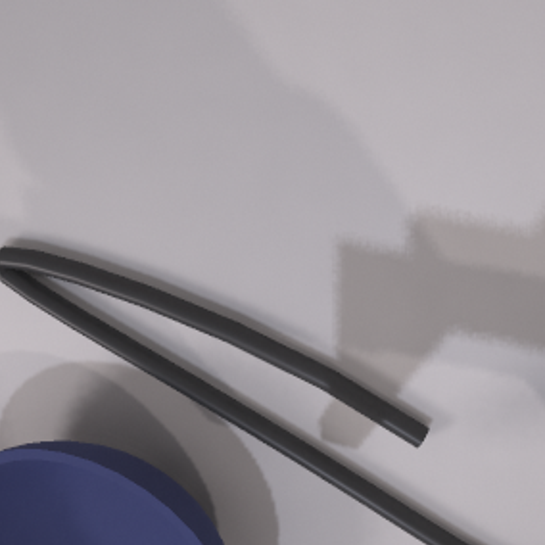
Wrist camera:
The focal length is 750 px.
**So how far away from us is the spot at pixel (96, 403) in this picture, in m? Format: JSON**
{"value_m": 0.205}

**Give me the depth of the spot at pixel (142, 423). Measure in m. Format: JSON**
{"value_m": 0.202}

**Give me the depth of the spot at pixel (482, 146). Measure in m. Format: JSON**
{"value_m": 0.142}

